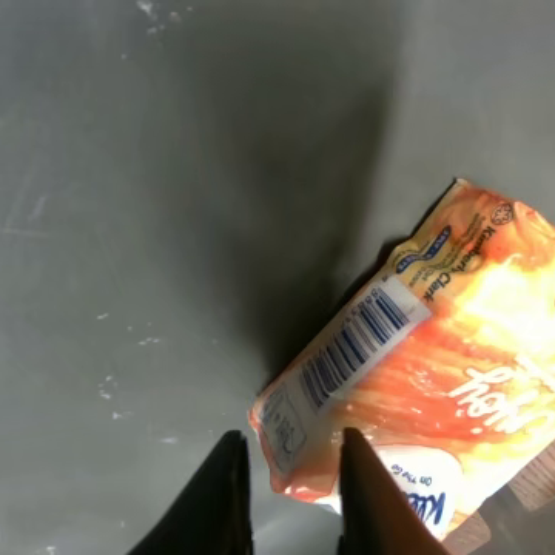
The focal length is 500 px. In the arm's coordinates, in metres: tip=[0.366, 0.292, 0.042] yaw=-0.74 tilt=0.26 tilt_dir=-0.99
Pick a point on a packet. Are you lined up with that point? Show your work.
Packet: at (487, 336)
Spot straight below the gripper: (290, 455)
Gap right in the image: about 0.035 m
Gap up in the image: about 0.024 m
Image right, in the arm's axes = (cos(yaw), sin(yaw)) = (cos(-0.74), sin(-0.74)) = (0.738, -0.674)
Image up, in the arm's axes = (-sin(yaw), cos(yaw)) = (0.674, 0.738)
Move = gap right * image right + gap up * image up = 0.035 * (0.738, -0.674) + 0.024 * (0.674, 0.738) = (0.042, -0.006) m
Goal = tip + move = (0.366, 0.292) + (0.042, -0.006) = (0.408, 0.286) m
Length of the move = sqrt(0.042^2 + (-0.006)^2) = 0.042 m
Lined up (within 0.02 m)? 0.042 >= 0.02, so no
